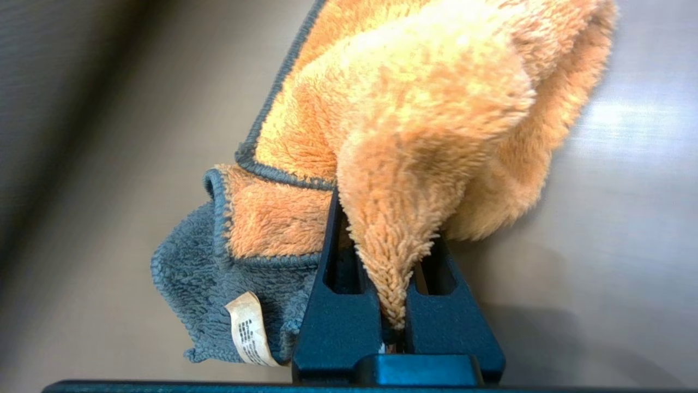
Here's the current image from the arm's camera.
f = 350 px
So is the point at (x=279, y=313) further from the camera than 0.2 metres, would you say? (yes/no)
Answer: No
Give me the direct distance from the point at (x=280, y=298) to the point at (x=279, y=313). (Unit: meters)
Answer: The point at (x=280, y=298) and the point at (x=279, y=313) sit about 0.005 metres from each other.
Give me the range from the camera to the point at (x=323, y=151). (Unit: meters)
Answer: The estimated depth of the point at (x=323, y=151) from the camera is 0.120 metres.
Could you estimate how far the point at (x=280, y=298) is from the camera? (Unit: meters)
Answer: The distance between the lens and the point at (x=280, y=298) is 0.121 metres.
Please determine how far apart the point at (x=320, y=231) and the point at (x=646, y=328) are. (Unit: meters)
Answer: The Euclidean distance from the point at (x=320, y=231) to the point at (x=646, y=328) measures 0.109 metres.
the camera and the point at (x=320, y=231) more than 0.06 metres apart? (yes/no)
Answer: Yes
what is distance of the point at (x=646, y=328) to the camera
(Unit: meters)
Answer: Along the camera's viewing axis, the point at (x=646, y=328) is 0.109 metres out.
